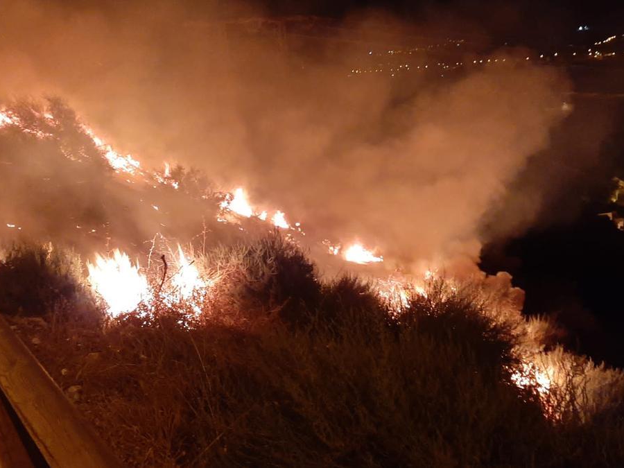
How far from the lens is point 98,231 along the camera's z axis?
25.9 ft

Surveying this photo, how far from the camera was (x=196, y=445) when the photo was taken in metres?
2.69

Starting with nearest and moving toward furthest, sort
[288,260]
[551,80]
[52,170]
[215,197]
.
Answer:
1. [288,260]
2. [52,170]
3. [215,197]
4. [551,80]

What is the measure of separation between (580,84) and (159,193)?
2528cm

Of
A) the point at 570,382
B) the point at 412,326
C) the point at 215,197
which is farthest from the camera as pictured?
the point at 215,197

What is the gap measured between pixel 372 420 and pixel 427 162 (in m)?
13.5

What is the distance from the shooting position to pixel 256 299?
209 inches

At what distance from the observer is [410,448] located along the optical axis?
231 cm

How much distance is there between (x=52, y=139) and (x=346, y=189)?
25.0ft

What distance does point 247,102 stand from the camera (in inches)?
629

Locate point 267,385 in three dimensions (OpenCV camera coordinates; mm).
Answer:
(-240, 806, 2958)

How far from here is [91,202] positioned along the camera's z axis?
338 inches

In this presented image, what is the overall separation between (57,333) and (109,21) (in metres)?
11.4

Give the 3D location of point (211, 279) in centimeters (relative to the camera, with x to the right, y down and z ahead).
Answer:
(-98, 45, 537)

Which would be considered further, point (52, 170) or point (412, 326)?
point (52, 170)

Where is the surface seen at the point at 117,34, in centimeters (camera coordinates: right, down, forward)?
(-482, -495, 1353)

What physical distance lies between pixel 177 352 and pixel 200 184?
326 inches

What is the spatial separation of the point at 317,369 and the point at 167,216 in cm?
706

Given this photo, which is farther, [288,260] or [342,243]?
[342,243]

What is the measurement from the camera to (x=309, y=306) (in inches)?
215

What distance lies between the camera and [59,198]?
834cm

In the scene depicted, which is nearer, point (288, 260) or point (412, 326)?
point (412, 326)

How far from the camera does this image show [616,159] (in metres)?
28.6
